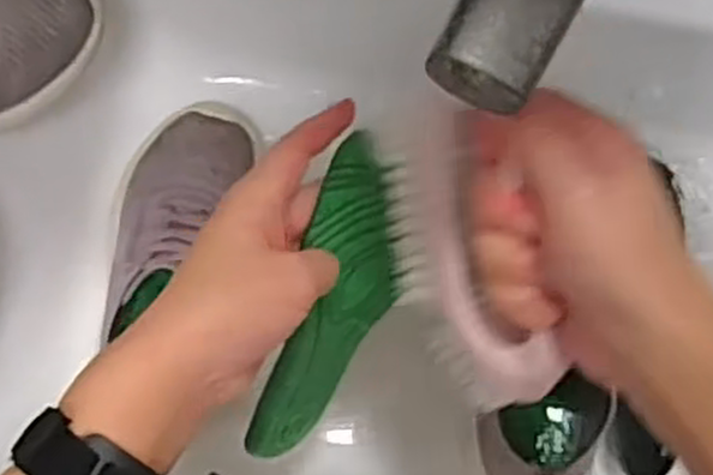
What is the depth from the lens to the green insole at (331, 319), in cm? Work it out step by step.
Opposite edges: (366, 131), (270, 461)
Actual size parallel to the image plane ≈ 16.1 cm
Size in the image = sqrt((366 - 270)^2 + (461 - 131)^2) = 344 px
Focal length ≈ 940 px
Depth = focal length * actual size / size in the image = 940 * 16.1 / 344 = 44.0 cm
